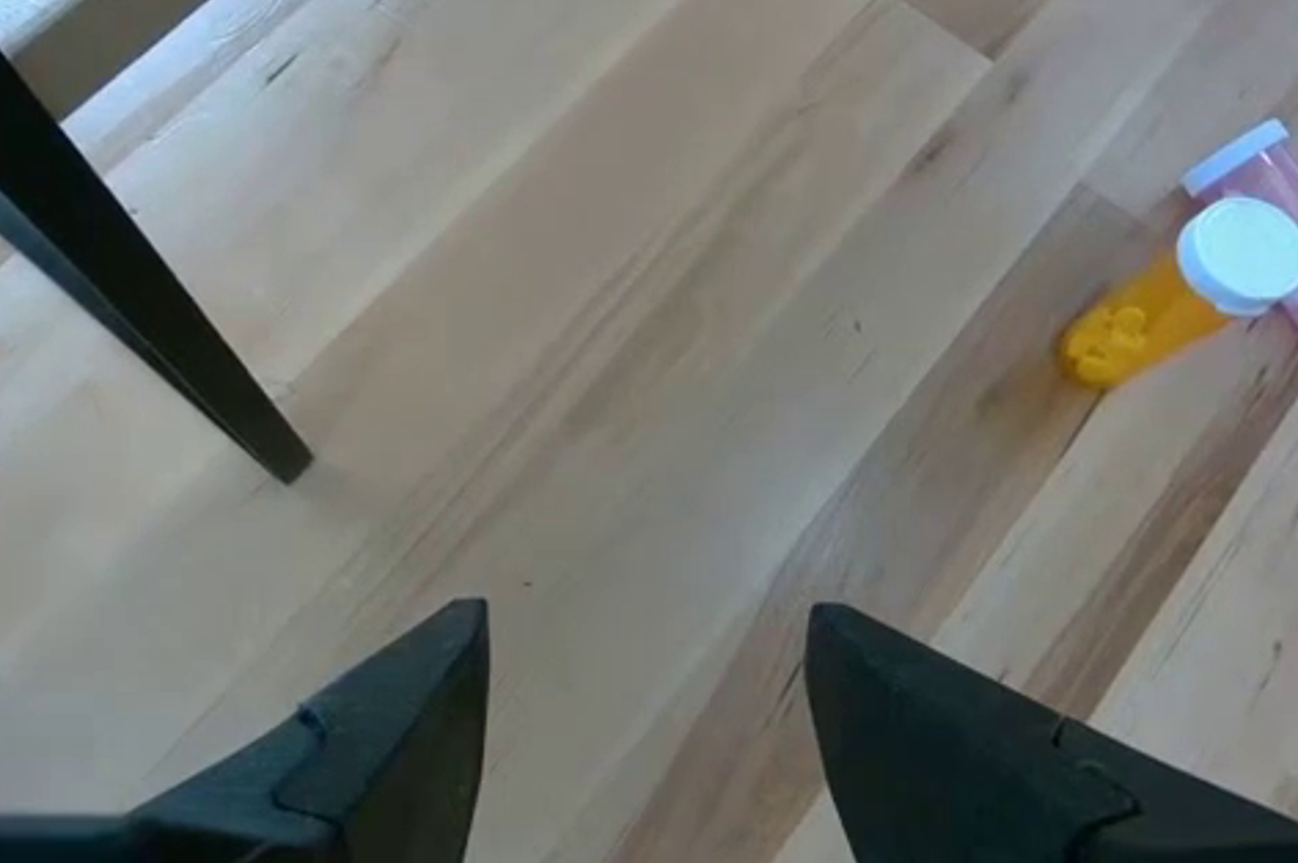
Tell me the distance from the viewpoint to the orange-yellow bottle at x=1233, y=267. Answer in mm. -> Approximately 203 mm.
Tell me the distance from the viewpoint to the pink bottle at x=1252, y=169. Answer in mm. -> Approximately 261 mm.
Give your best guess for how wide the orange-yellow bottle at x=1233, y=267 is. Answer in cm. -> That'd be about 2.3 cm.
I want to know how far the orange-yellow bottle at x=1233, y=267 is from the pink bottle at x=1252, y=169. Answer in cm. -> About 8.8 cm, straight-line.
